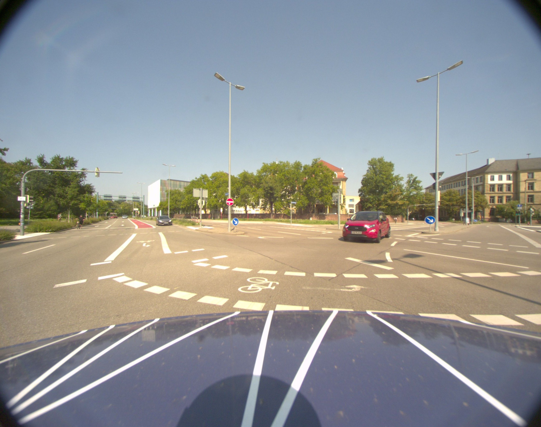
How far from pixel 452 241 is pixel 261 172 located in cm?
5155

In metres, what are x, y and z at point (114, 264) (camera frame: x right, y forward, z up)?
(-5.53, 6.68, -1.71)

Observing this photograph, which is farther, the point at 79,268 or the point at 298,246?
the point at 298,246

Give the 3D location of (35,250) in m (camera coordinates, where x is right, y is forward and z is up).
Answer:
(-11.87, 9.54, -1.76)

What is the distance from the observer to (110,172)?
17583 mm

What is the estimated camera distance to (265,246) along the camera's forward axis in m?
9.47

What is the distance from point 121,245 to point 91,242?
3.19 meters

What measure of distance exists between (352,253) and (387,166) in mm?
68993

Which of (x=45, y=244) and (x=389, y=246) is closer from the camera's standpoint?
(x=389, y=246)

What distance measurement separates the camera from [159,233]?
665 inches

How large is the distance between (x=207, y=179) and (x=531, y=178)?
11856cm

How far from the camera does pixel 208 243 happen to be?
1080 cm

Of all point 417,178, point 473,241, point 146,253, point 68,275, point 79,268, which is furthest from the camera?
point 417,178

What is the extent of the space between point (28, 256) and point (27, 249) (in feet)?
8.79

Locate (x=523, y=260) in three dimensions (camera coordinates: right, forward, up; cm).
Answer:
(870, 655, -153)

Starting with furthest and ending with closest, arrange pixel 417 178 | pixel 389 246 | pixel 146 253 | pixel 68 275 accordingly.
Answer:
pixel 417 178
pixel 389 246
pixel 146 253
pixel 68 275

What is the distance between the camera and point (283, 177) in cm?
5547

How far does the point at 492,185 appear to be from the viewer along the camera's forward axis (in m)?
73.9

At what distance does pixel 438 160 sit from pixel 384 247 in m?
10.6

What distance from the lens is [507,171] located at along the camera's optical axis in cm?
7213

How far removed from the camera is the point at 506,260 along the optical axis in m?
6.50

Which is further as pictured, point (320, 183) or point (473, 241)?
point (320, 183)

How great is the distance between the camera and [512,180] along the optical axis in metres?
72.1
